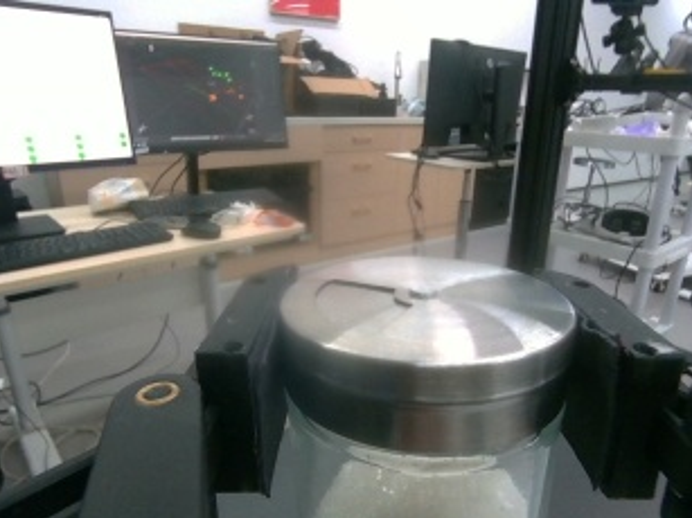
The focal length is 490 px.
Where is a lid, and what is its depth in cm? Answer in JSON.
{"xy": [427, 341], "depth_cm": 7.6}
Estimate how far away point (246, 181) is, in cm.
255.3
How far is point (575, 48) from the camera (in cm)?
118.0
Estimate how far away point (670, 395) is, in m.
0.073
